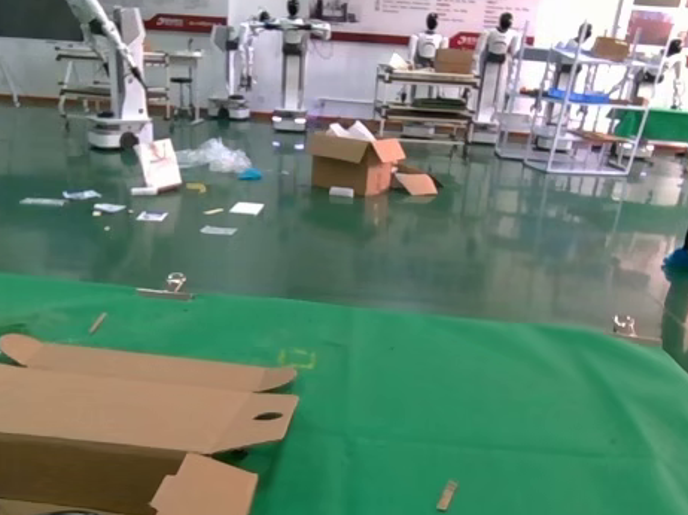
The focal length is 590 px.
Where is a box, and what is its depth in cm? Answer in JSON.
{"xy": [352, 164], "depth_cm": 406.6}
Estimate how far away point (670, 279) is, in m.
3.032
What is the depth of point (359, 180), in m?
4.095
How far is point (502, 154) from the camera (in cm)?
540.8
